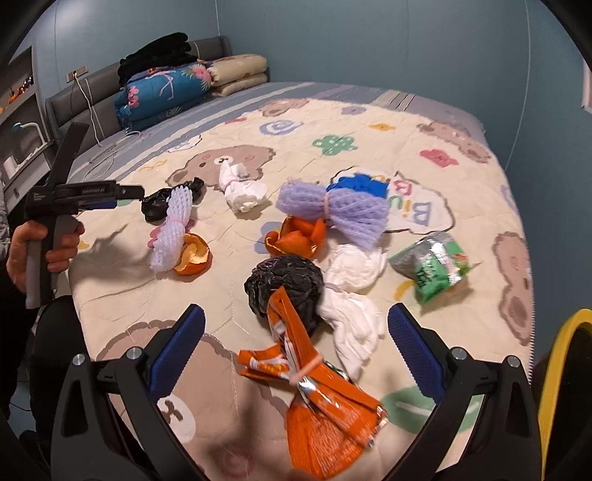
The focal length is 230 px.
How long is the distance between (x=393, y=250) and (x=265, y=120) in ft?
1.829

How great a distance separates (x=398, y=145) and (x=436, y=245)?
0.327m

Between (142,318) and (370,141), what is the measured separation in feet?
1.667

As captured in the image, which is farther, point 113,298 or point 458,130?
point 458,130

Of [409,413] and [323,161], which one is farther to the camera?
[323,161]

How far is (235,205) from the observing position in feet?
1.010

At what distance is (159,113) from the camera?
1.105 meters

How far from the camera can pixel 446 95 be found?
1.047 m

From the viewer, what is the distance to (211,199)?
1.169ft

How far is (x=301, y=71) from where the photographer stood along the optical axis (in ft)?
5.020

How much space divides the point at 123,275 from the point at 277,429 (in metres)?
0.260

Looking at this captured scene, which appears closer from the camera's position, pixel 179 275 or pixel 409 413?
pixel 409 413

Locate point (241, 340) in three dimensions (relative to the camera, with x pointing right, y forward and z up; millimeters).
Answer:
(-50, 184, -89)

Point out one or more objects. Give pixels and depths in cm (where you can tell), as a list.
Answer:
- yellow-rimmed black bin (566, 389)
- white tissue (355, 296): 19.7 cm
- green packet (433, 266): 18.2 cm
- orange snack wrapper (318, 400): 11.1 cm
- purple net (333, 211)

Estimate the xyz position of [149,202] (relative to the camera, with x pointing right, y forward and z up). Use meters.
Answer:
(-0.241, 0.310, 0.060)

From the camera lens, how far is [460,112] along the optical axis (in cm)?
93.9

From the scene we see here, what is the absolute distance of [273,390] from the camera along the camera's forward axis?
0.147m

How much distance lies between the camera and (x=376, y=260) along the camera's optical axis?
0.747 feet
